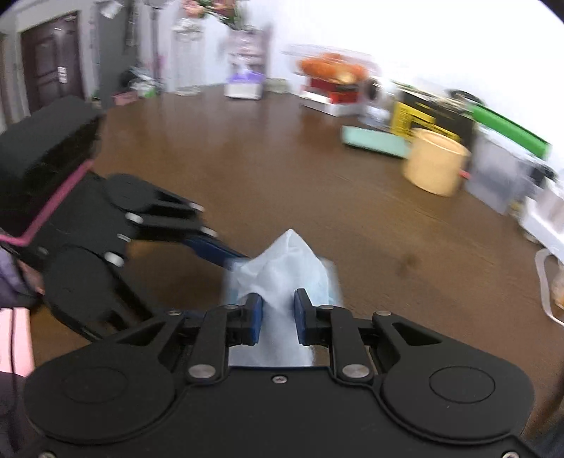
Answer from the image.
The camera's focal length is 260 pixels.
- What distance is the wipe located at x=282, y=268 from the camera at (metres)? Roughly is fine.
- 0.16 meters
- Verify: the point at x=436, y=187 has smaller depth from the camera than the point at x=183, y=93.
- yes
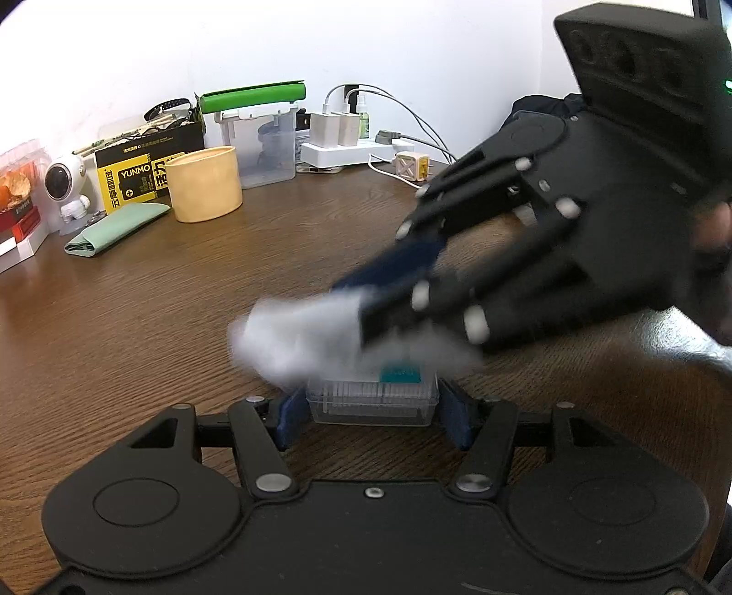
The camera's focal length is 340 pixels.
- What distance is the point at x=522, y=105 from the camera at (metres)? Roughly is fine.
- 0.83 meters
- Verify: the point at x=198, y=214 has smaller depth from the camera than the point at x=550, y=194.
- no
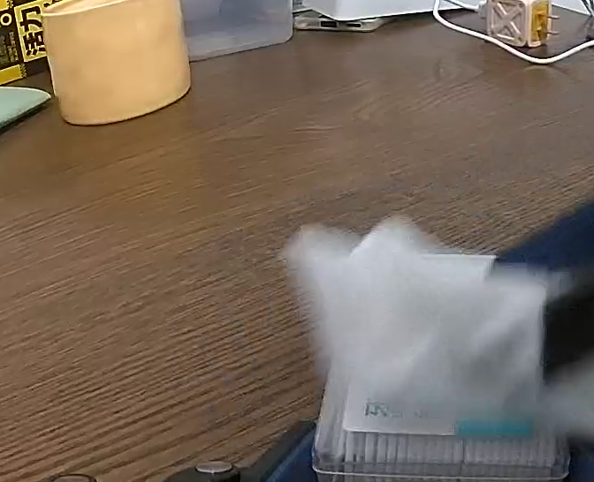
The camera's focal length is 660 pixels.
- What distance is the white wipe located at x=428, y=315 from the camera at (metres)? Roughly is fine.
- 0.15 meters
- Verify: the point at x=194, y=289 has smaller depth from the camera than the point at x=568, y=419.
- no
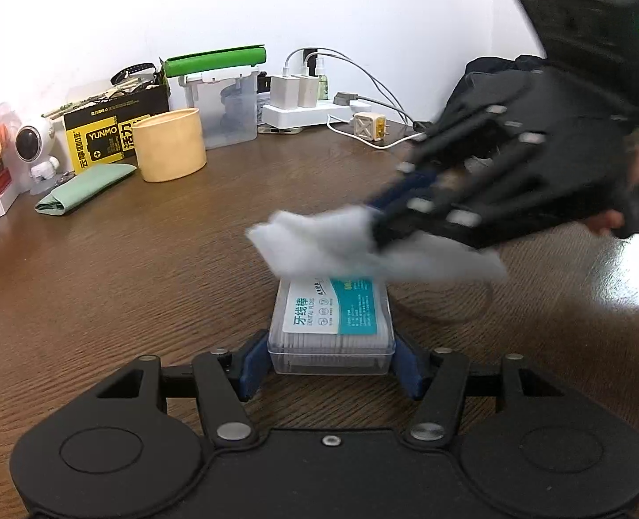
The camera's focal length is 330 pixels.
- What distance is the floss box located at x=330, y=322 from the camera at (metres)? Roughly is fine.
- 0.13 meters
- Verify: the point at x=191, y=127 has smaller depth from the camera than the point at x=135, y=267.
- no
